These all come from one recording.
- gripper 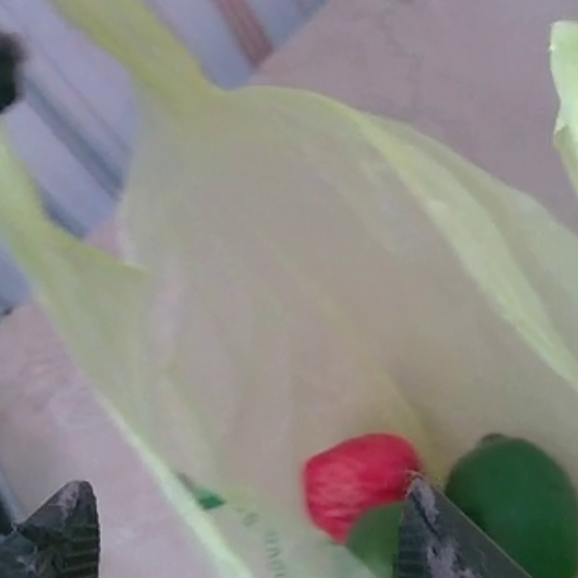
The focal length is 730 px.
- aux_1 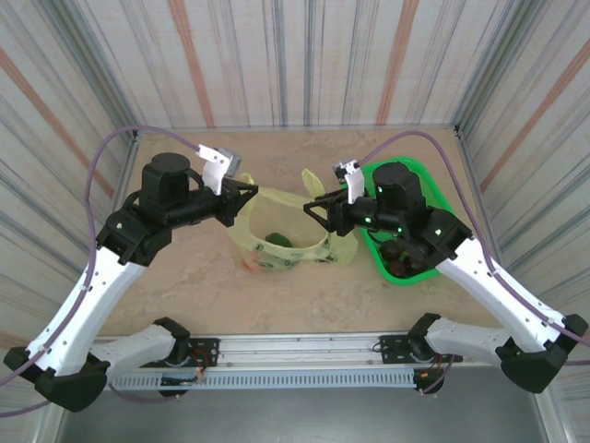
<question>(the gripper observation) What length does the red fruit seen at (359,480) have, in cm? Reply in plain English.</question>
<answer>Along its longest axis, the red fruit seen at (359,480) measures 6.9 centimetres.</answer>
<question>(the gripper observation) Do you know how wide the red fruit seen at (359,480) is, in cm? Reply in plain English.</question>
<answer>The real-world width of the red fruit seen at (359,480) is close to 4.1 centimetres.</answer>
